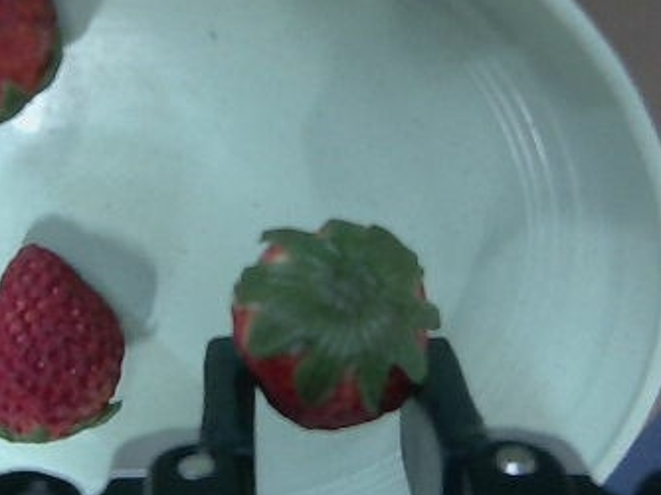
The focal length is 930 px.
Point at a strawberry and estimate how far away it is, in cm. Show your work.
Location: (333, 345)
Edge pixels: (234, 340), (436, 309)
Span in the image = √((436 - 234)² + (340 - 309)²) = 204 px
Physical span ≈ 3.0 cm
Distance = focal length · physical span / span in the image = 930 · 3.0 / 204 = 13.7 cm
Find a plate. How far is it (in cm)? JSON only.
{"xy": [448, 90], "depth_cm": 15.7}
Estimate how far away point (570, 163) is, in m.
0.157
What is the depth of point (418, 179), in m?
0.171
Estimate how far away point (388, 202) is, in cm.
17.5
